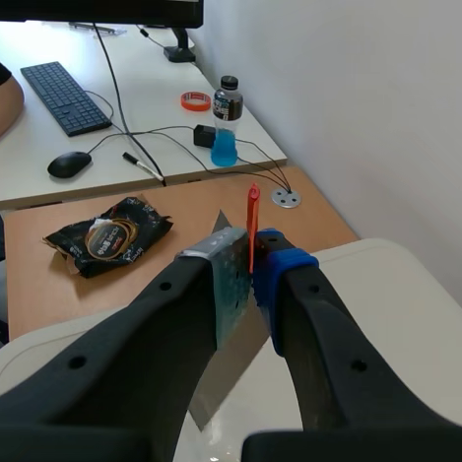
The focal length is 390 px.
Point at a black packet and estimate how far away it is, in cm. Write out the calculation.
Position in the image: (101, 243)
Edges: (67, 259), (160, 215)
Size in the image = √((160 - 67)² + (259 - 215)²) = 103 px
Actual size ≈ 18.8 cm
Distance from the camera = focal length · actual size / size in the image = 390 · 18.8 / 103 = 71.2 cm
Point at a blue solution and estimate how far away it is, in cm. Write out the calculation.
Position in the image: (225, 155)
Edges: (224, 129), (224, 165)
Size in the image = 165 - 129 = 36 px
Actual size ≈ 9.2 cm
Distance from the camera = focal length · actual size / size in the image = 390 · 9.2 / 36 = 99.7 cm
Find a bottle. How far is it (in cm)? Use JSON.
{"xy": [229, 99], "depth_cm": 86.9}
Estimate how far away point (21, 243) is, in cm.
72.8
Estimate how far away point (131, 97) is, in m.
1.16
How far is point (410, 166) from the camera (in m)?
0.72
